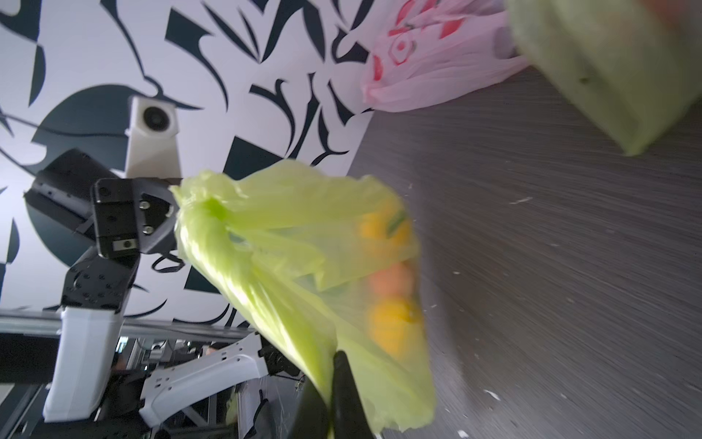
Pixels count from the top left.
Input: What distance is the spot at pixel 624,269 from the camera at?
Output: 0.219m
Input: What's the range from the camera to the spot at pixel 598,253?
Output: 0.235m
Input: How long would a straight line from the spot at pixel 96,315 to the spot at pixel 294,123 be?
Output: 0.518m
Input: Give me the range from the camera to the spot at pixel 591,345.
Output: 0.223m
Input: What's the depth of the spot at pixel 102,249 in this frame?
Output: 0.220m
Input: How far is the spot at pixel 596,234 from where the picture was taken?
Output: 0.238m
